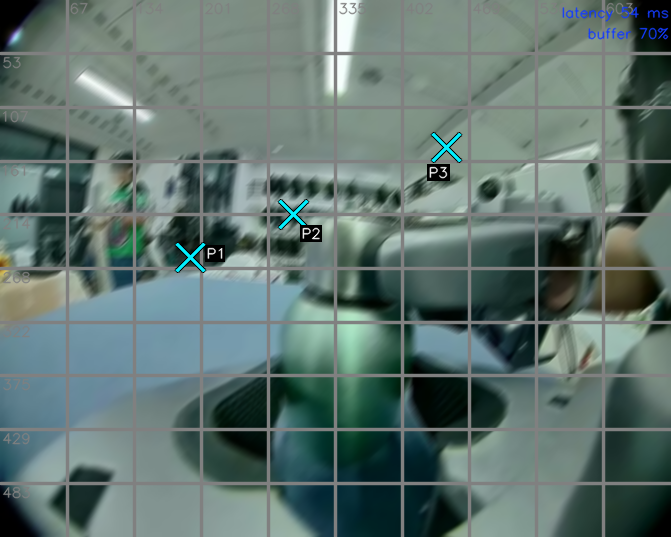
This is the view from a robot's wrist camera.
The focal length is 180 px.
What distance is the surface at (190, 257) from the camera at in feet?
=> Roughly 13.8ft.
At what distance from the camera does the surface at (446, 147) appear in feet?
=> Roughly 8.2ft.
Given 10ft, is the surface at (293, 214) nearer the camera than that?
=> Yes.
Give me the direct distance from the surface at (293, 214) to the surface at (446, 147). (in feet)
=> Roughly 9.7ft.
